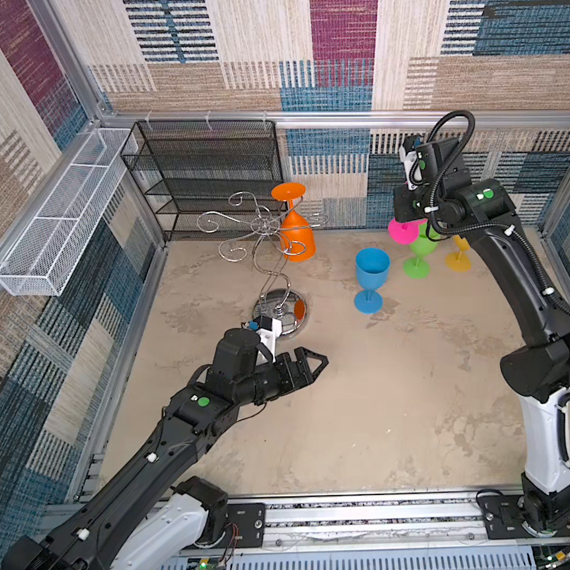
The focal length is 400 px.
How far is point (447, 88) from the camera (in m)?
0.94
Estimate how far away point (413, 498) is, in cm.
78.7
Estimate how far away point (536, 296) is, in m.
0.53
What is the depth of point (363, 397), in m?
0.91
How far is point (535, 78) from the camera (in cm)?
93.0
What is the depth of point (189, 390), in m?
0.58
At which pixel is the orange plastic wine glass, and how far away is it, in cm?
(298, 240), 93.6 cm
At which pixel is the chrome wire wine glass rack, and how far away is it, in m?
(267, 229), 0.797 m
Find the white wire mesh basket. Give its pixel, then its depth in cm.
(46, 258), 71.8 cm
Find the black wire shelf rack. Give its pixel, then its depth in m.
(198, 179), 1.122 m
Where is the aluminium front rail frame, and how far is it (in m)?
(428, 537), 0.737 m
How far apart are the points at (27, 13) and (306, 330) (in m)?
0.85
